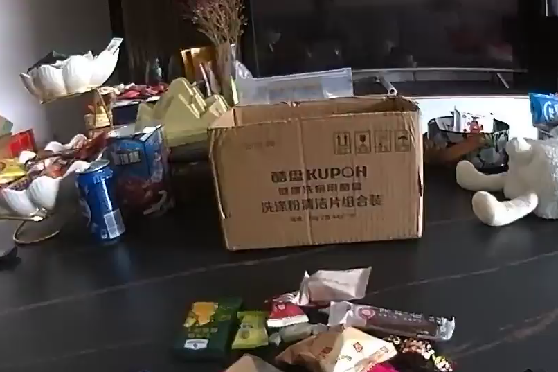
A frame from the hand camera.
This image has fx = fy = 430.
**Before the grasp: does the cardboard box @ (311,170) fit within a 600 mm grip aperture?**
yes

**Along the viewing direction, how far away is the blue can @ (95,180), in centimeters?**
50.9 cm

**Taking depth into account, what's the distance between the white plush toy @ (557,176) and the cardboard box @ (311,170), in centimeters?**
31.4 cm

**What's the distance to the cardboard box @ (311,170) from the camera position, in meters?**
0.455 m

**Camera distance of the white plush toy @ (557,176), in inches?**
19.4 in

